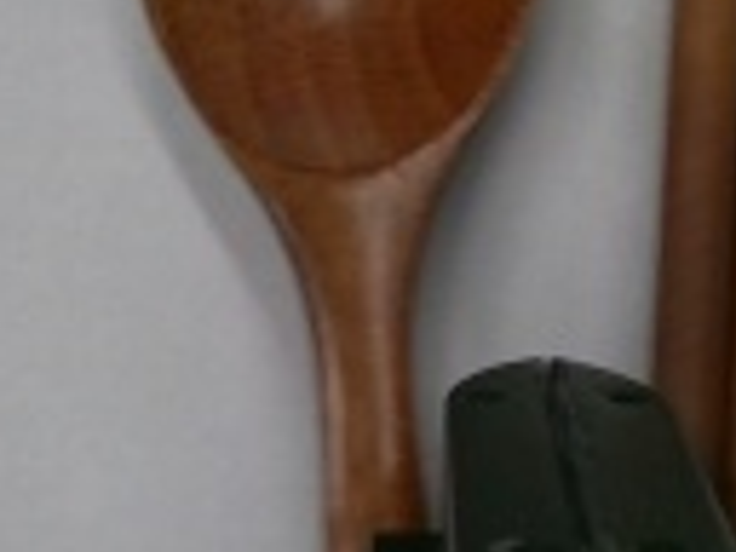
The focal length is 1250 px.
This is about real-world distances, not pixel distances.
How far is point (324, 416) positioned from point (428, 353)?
0.051 feet

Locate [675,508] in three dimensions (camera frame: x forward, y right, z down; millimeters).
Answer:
(77, 19, 15)

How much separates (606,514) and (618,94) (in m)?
0.07

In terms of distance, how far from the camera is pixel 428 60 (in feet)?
0.40

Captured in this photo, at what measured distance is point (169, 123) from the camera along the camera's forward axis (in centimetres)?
13.4

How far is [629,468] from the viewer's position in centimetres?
8.2

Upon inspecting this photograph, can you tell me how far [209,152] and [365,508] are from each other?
0.05 metres

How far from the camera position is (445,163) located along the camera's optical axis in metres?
0.12

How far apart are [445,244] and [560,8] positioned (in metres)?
0.03

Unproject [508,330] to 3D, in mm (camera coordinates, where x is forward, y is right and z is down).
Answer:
(122, 14, 6)

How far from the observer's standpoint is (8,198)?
0.433 feet

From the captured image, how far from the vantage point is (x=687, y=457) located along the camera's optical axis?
0.08m

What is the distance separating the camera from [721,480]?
0.358ft

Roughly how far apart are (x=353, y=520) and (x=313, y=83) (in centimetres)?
4.5

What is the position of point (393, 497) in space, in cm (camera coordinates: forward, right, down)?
(9.2, 0.2, 1.7)

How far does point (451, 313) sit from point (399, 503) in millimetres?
35

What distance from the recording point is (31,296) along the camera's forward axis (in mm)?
127

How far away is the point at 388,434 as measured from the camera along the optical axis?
3.95 inches
